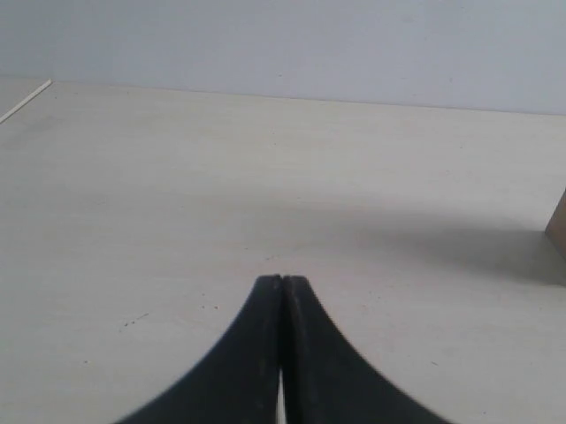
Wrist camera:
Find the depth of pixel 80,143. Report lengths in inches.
20.4 inches
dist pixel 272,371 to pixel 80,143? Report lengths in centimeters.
51.1 centimeters
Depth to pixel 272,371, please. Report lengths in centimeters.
7.4 centimeters
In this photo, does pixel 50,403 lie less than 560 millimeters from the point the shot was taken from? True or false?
True
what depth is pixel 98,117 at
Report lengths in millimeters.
575 millimeters
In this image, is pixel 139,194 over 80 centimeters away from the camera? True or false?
False
